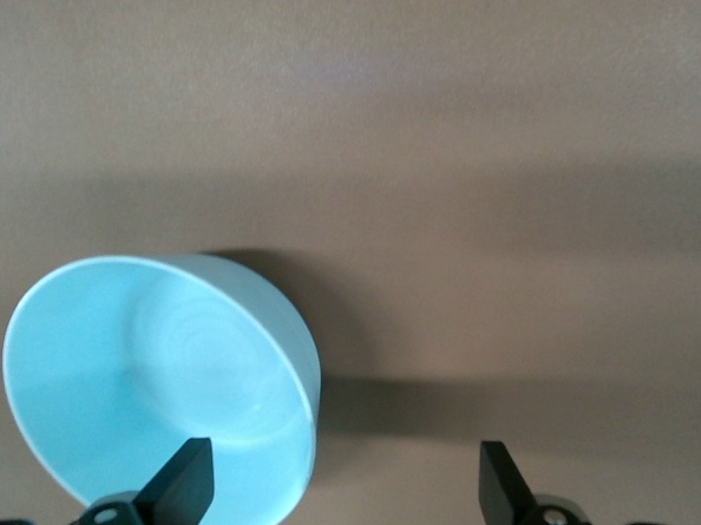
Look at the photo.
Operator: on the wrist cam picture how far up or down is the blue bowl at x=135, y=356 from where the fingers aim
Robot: Up 0.9 in.
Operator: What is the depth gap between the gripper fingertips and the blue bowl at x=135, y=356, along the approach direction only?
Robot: 1.7 in.
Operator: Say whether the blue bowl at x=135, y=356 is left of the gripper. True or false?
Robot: True.
